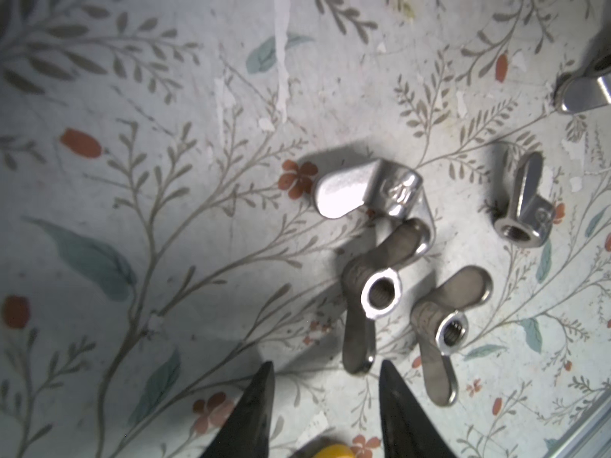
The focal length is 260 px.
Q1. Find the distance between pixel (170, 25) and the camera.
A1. Pixel (170, 25) sits about 78 millimeters away.

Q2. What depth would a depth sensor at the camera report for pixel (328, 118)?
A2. Maybe 93 millimeters.

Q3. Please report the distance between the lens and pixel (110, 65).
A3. I'd estimate 77 millimeters.

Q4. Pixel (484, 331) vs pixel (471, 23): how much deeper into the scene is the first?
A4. Depth difference is 30 millimeters.

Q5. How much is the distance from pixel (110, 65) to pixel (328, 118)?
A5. Roughly 65 millimeters.

